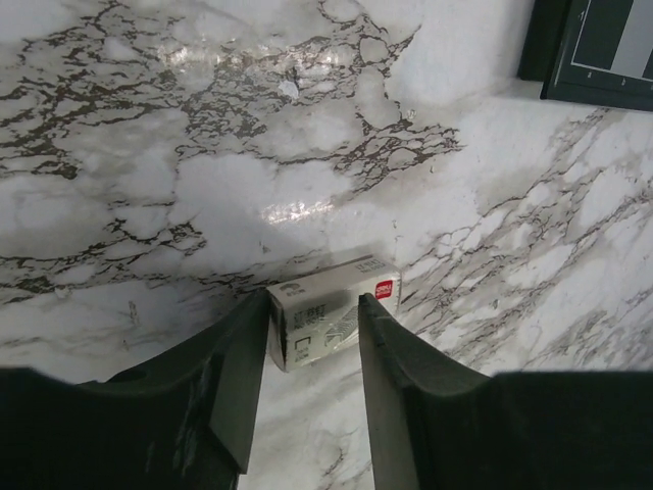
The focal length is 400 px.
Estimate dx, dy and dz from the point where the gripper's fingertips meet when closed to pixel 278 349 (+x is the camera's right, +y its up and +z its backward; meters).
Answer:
(-0.013, -0.018, 0.000)

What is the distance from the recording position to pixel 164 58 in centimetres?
10.6

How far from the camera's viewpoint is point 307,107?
0.440ft

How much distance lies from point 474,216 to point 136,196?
0.528ft

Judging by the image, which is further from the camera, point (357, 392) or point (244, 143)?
point (357, 392)

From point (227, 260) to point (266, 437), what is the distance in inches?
3.71

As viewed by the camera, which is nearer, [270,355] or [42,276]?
[42,276]

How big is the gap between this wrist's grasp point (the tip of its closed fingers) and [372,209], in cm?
4.7

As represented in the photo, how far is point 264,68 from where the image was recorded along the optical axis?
12.2cm

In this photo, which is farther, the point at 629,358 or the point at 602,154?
the point at 629,358

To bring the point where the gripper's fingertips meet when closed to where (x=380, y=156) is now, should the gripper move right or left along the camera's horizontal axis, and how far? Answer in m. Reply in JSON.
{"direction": "right", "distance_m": 0.027}

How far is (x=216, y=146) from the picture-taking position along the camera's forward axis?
12.2 centimetres

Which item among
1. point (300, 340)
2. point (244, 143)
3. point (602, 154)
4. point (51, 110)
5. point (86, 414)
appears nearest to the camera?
point (86, 414)

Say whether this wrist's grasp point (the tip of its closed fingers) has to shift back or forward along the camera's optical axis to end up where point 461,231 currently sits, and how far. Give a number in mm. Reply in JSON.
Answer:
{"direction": "forward", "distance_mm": 57}

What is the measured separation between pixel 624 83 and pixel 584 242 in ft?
0.42

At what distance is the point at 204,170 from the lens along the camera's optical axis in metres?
0.12

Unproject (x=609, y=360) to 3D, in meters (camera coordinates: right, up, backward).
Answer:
(0.318, -0.126, -0.448)

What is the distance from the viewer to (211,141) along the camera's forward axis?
0.397 ft

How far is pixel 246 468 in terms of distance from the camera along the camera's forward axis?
10.8 cm

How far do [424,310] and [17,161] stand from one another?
182 millimetres

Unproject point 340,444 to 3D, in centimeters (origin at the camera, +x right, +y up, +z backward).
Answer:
(0.6, -10.7, -21.8)

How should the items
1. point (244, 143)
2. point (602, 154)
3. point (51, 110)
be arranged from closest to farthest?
1. point (51, 110)
2. point (244, 143)
3. point (602, 154)

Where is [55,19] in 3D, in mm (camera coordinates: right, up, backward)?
(-63, 53, -92)

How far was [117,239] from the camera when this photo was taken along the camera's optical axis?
0.382 ft

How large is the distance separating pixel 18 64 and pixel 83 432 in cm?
9.0

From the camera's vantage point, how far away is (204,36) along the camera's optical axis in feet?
0.36

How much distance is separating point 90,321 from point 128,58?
76 mm
